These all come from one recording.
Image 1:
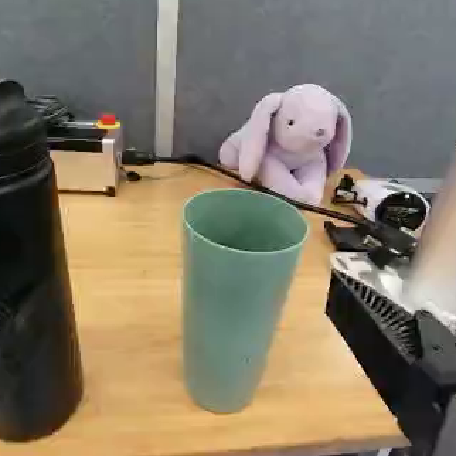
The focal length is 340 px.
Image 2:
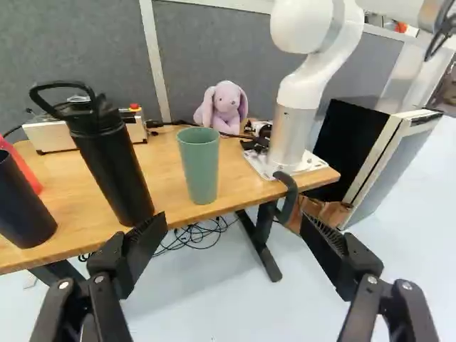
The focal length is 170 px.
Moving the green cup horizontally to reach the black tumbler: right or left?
left
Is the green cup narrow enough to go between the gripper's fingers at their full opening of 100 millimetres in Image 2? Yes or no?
yes
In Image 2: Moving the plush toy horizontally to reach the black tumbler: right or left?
left
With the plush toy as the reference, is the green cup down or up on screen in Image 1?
down
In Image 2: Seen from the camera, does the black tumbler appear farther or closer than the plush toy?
closer
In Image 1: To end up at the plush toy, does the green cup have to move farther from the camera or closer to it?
farther
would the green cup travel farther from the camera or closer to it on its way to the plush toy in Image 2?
farther
